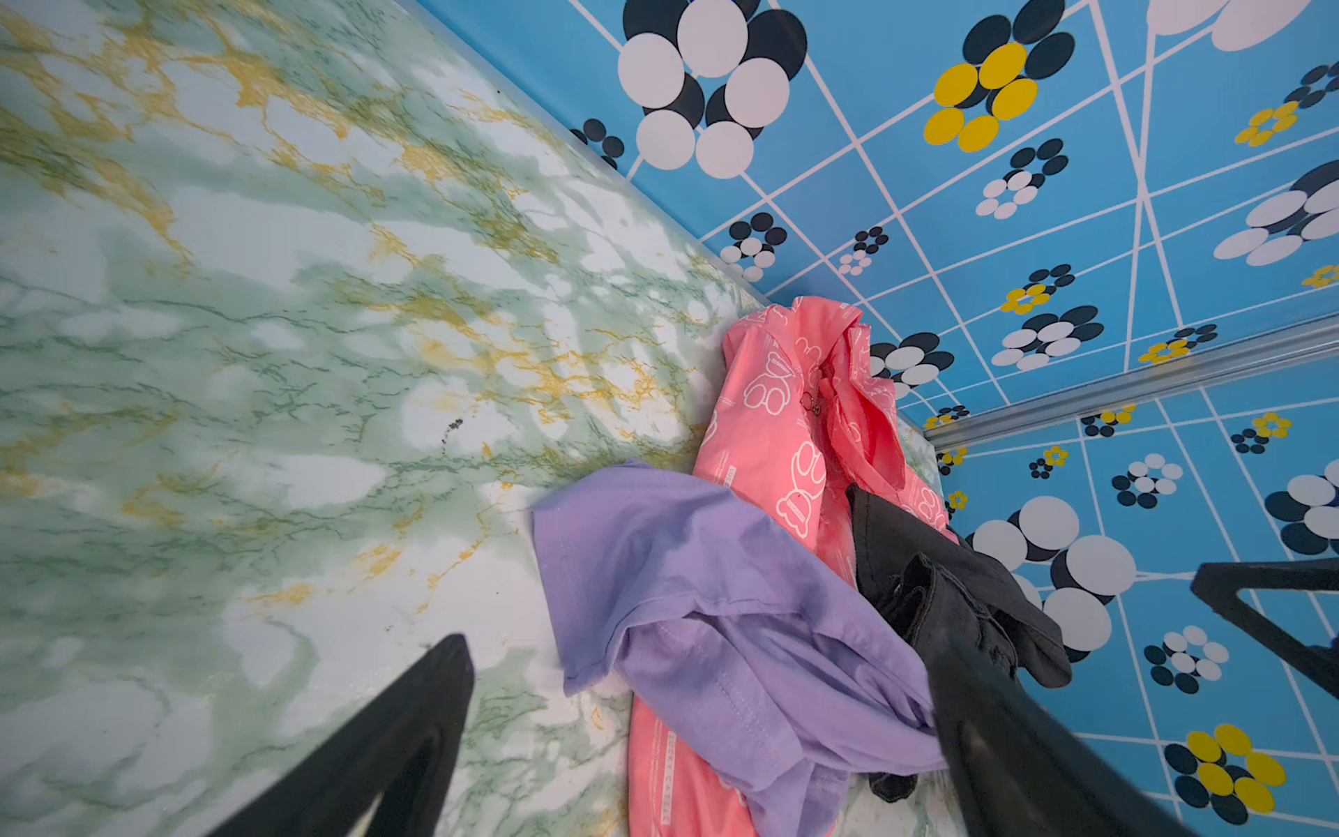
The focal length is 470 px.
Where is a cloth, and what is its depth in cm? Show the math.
Position in the image: (755, 652)
Edge pixels: (536, 507), (894, 771)
Span in pixels = sqrt((894 - 536)^2 + (771 - 507)^2) = 445 px
Actual span: about 28.7 cm
Distance = focal length * actual span / span in pixels = 470 * 28.7 / 445 = 30.3 cm
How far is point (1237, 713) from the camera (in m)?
0.550
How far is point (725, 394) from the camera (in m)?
0.379
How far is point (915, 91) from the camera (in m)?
0.398
